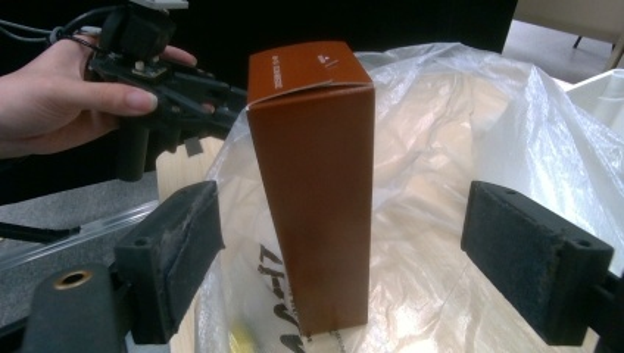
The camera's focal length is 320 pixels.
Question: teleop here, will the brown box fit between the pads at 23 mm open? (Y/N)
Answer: N

